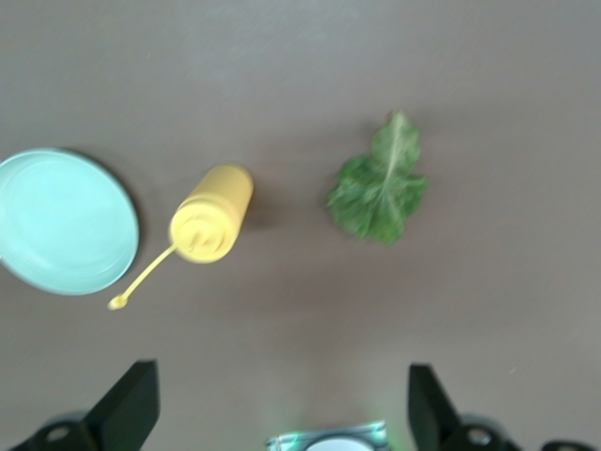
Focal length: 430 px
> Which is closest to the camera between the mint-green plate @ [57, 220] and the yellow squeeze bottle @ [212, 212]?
The yellow squeeze bottle is closest.
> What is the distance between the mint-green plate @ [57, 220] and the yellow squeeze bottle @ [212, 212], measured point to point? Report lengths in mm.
Roughly 297 mm.
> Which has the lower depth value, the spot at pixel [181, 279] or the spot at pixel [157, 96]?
The spot at pixel [157, 96], it seems.
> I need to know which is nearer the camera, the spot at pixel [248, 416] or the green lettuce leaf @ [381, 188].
Should be the green lettuce leaf @ [381, 188].
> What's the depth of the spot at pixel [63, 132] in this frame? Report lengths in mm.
538 mm from the camera.
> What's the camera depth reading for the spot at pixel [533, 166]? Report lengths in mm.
The depth is 540 mm.
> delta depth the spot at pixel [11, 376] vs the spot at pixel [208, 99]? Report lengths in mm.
155 mm more distance.
